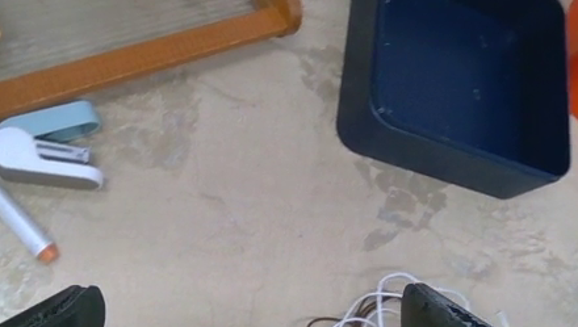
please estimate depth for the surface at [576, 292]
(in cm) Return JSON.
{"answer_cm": 49.3}
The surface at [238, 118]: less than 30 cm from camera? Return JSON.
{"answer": false}
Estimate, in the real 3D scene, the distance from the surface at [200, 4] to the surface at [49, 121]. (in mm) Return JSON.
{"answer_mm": 149}
